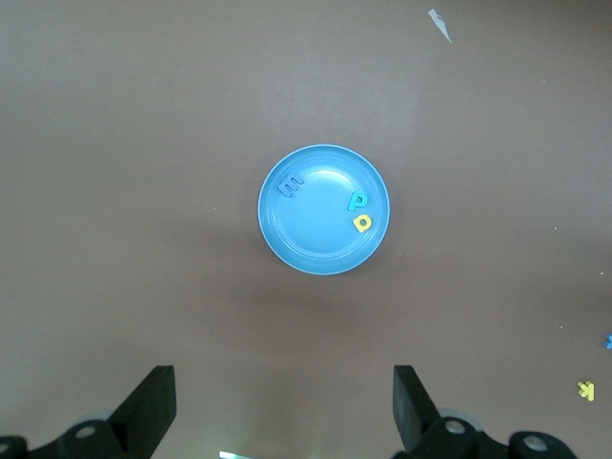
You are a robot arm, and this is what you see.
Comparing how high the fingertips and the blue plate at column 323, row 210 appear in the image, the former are lower.
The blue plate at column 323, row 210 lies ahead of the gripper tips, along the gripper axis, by 418 mm.
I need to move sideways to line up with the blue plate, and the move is 32 mm right.
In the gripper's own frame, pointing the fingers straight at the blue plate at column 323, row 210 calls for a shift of 32 mm right and 61 mm up.
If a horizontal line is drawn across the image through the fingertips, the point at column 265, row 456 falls below it.
